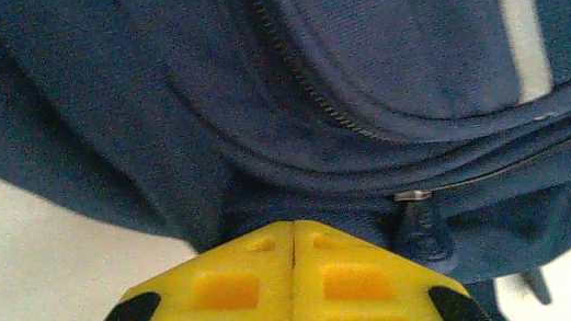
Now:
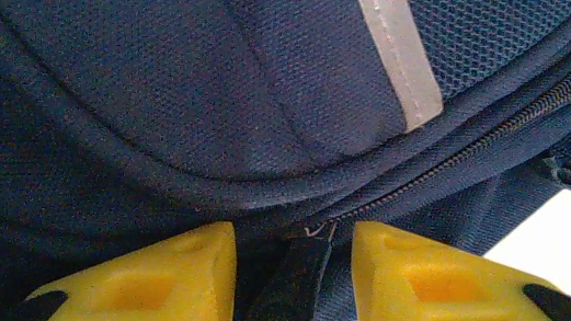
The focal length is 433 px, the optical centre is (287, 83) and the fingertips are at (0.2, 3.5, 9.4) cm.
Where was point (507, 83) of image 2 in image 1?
out of view
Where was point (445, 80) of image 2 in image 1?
[553, 70]
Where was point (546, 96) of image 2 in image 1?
out of view
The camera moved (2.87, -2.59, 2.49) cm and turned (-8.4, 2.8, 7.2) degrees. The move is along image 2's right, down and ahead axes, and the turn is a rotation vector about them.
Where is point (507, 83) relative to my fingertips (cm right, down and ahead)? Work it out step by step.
Match in image 1: out of view, so can't triangulate
Depth by eye ≈ 8.7 cm
Right of the camera = (x - centre x) · depth / focal length = (507 - 287) · 8.7 / 433 = 4.4 cm
Down from the camera = (y - centre y) · depth / focal length = (83 - 83) · 8.7 / 433 = 0.0 cm
From the fingertips = (right, down, depth) - fingertips = (4.4, 0.0, 8.7) - (0.2, 3.5, 9.4) = (4.2, -3.5, -0.7) cm
Would closing now pinch that exact spot? no
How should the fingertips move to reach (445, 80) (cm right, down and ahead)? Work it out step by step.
Match in image 1: (553, 70)
Lens distortion: small
Corrected for the turn = (553, 70) rotated by (8.4, -2.8, -7.2) degrees = (522, -25)
Shift in y = -25 - 80 = -105 px
Pixels from centre = -25 - 83 = -108 px
Depth = (focal length · move down - pixels from centre · move ahead) / shift = (433 · (-2.59) - (-108) · 2.49) / (-105) = (-1121.47 - (-268.92)) / (-105) = -852.55 / (-105) = 8.1 cm
Right of the camera = (x - centre x) · depth / focal length = (445 - 287) · 8.1 / 433 = 3.0 cm
Down from the camera = (y - centre y) · depth / focal length = (80 - 83) · 8.1 / 433 = -0.1 cm
From the fingertips = (right, down, depth) - fingertips = (3.0, -0.1, 8.1) - (0.2, 3.5, 9.4) = (2.8, -3.6, -1.3) cm
Would closing now pinch that exact spot? no
